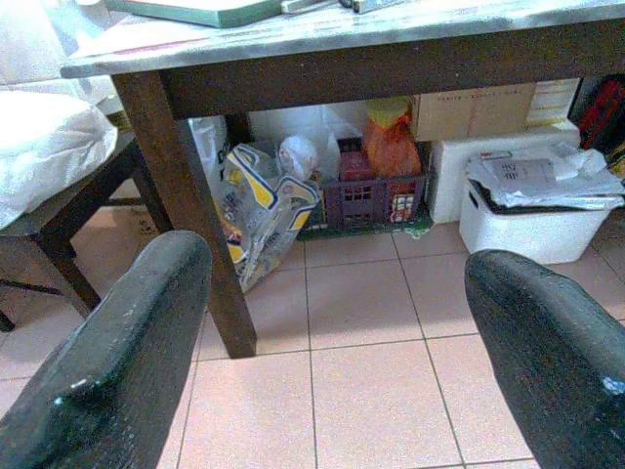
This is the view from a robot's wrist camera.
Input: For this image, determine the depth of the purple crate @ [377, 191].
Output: 110.8cm
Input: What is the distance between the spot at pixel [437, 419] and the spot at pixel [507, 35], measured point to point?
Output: 67.7cm
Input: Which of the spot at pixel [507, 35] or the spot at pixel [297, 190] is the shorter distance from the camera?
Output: The spot at pixel [507, 35]
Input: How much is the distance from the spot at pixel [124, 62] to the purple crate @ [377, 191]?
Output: 77.1cm
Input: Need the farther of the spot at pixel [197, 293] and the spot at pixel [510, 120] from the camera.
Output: The spot at pixel [510, 120]
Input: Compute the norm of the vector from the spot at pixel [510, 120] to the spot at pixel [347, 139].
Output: 45.5cm
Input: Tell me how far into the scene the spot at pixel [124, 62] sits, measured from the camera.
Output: 44.4cm
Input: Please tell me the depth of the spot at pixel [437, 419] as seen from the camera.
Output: 77.9cm
